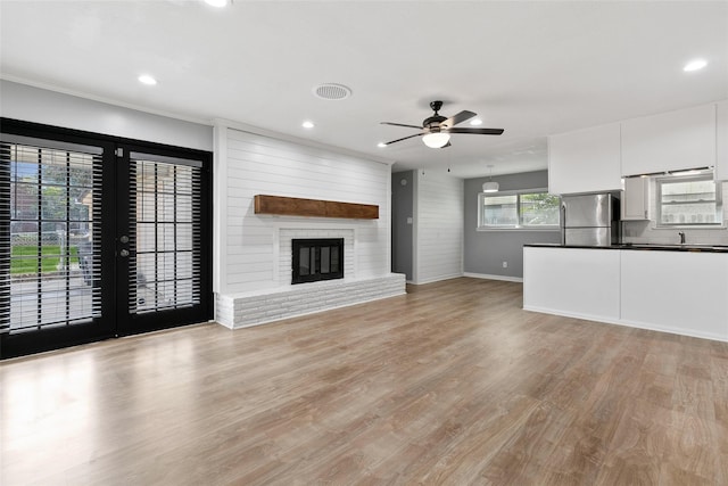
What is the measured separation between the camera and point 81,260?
146 inches

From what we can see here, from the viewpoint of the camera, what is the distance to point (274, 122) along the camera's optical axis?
15.3 ft

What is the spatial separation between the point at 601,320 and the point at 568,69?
3.25 m

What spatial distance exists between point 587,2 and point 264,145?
4018 millimetres

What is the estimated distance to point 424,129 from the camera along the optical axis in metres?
3.96

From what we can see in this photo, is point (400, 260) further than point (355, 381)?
Yes

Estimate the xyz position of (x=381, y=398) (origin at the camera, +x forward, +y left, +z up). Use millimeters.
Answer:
(2516, -128, -1127)

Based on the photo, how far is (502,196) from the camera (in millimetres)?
8617

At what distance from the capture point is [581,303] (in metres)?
4.80

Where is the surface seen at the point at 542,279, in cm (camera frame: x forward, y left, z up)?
(516, -264, -54)

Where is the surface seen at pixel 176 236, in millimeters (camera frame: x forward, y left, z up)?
(4430, 2383, 87)

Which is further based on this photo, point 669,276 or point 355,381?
point 669,276

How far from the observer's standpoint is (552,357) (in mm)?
3301

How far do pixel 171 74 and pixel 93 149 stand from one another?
1358 millimetres

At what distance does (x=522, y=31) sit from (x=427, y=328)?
3.19 m

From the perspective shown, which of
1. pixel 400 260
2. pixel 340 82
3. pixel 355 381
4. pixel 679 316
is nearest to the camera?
pixel 355 381

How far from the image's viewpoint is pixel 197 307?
459 centimetres

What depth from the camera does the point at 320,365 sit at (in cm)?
313

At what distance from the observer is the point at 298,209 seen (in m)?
5.22

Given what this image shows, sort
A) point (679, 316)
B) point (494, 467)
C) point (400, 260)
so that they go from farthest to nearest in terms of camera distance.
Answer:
point (400, 260)
point (679, 316)
point (494, 467)

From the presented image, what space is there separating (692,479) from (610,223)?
13.2ft

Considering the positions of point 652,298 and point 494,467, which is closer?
point 494,467

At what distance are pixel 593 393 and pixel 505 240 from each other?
6.22 m
